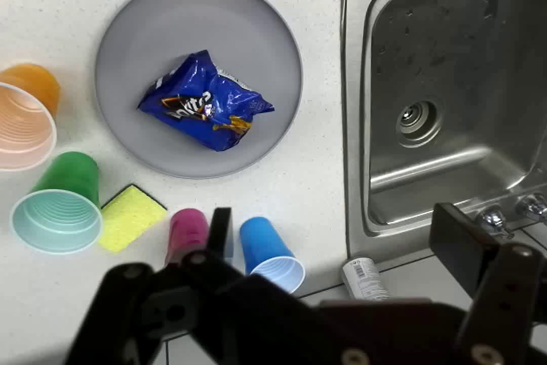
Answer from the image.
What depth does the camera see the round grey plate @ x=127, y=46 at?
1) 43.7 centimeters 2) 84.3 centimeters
1

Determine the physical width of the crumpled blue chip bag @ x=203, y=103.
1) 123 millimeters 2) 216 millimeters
1

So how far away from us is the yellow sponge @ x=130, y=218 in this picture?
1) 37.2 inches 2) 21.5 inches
2

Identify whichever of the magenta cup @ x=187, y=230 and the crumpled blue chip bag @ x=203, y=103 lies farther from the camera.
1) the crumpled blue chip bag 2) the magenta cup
2

